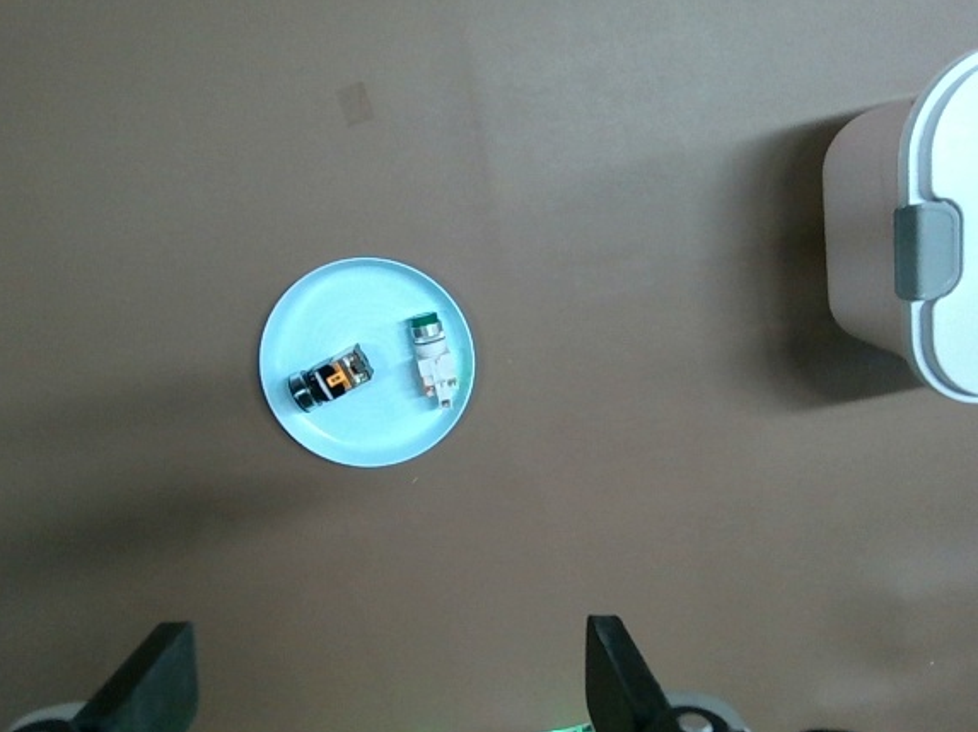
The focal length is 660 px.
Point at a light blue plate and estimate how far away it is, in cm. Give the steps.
Location: (381, 442)
Edge pixels: (258, 363), (475, 363)
Apparent size = 475 - 258 = 217 px
Actual size ≈ 18.8 cm
Depth = focal length × actual size / apparent size = 660 × 18.8 / 217 = 57.2 cm
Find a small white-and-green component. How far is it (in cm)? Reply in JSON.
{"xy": [432, 359], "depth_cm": 55.5}
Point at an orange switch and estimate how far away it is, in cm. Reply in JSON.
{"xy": [330, 381], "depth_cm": 55.4}
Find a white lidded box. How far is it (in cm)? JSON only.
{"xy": [946, 171], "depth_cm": 42.3}
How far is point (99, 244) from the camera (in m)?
0.552
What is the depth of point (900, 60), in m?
0.550
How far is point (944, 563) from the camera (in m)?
0.666
